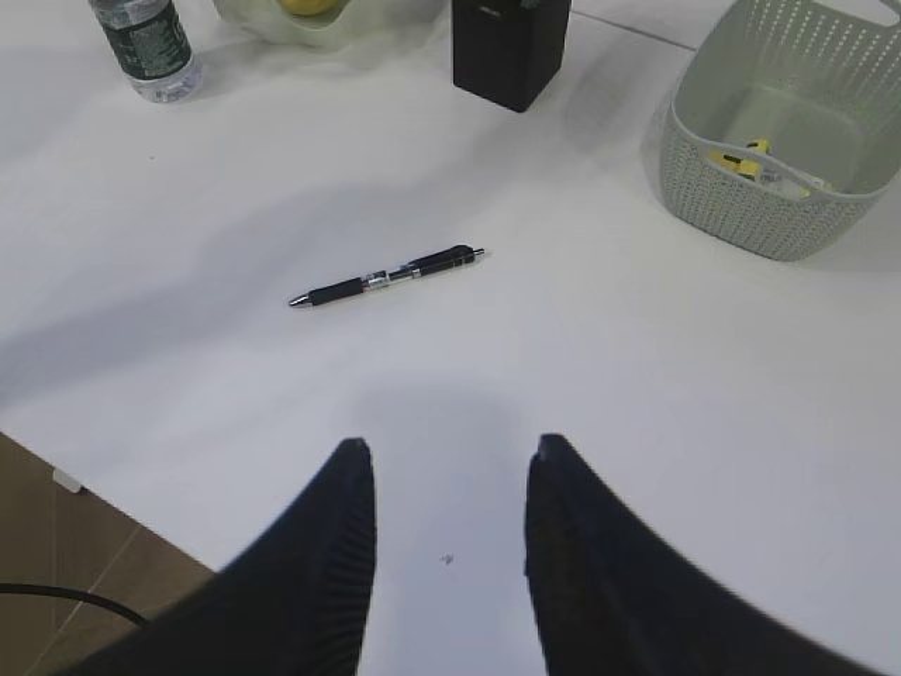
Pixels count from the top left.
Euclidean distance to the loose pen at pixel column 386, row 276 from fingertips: 15.3 in
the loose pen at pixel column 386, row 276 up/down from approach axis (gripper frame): down 4.4 in
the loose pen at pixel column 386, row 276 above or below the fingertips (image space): above
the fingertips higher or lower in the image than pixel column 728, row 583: higher
